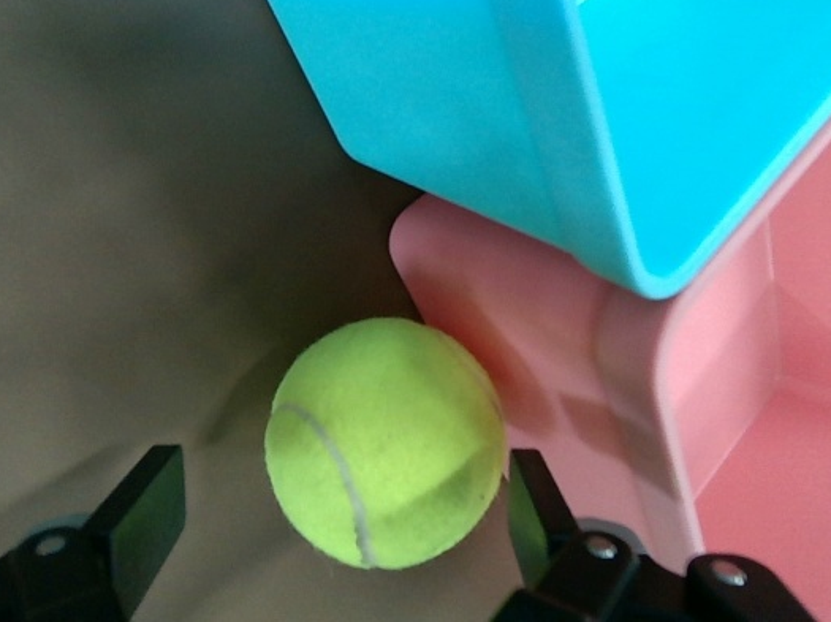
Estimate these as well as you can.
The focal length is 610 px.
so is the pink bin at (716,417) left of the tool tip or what Nope
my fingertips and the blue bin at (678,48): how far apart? 15.4 cm, roughly.
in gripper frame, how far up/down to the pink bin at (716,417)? It's 7.1 cm down in the gripper's frame.
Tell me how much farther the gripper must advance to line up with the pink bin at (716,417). 20.4 cm ahead.
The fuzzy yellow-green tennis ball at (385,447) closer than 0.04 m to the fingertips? Yep
